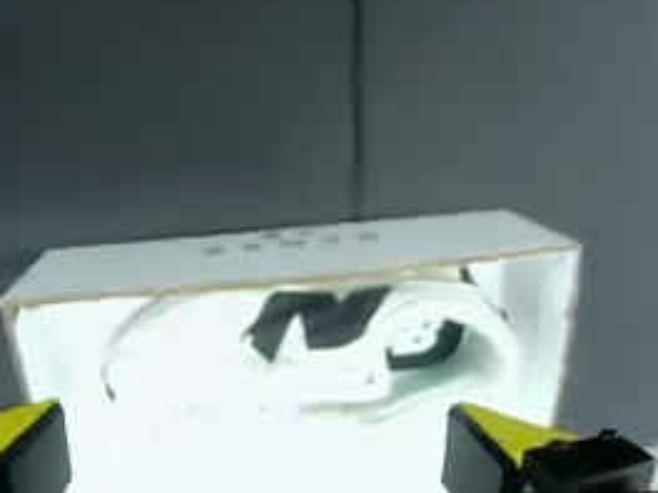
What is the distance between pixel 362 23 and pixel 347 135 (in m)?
0.085

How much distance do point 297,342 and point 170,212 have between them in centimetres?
13.3

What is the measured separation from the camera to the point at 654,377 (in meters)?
0.534

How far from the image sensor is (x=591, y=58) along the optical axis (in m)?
0.409

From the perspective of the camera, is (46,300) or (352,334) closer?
(46,300)

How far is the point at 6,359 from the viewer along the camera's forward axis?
0.375m

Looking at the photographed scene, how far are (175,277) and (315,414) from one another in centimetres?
12.5

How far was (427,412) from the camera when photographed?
13.47 inches

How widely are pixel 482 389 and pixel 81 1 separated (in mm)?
392

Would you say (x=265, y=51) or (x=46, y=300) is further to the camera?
(x=265, y=51)

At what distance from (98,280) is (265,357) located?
0.385 ft

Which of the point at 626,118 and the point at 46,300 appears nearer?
the point at 46,300

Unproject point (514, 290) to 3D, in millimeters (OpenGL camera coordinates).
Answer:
(146, -35, -396)

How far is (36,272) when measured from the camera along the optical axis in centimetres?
30.9

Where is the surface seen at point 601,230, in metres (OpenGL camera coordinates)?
(0.262, 0.012, -0.457)

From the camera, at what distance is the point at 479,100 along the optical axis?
1.303ft

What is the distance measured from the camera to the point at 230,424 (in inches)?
12.85

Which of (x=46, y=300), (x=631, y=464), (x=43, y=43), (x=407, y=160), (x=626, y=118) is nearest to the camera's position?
(x=631, y=464)

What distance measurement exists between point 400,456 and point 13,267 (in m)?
0.322

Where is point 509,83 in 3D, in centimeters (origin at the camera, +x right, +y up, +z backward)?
(15.0, 13.0, -39.9)

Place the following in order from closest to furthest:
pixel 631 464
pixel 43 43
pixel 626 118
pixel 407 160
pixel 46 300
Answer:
pixel 631 464 < pixel 46 300 < pixel 43 43 < pixel 407 160 < pixel 626 118

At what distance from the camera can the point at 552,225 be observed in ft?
1.450

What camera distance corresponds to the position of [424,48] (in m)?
0.377
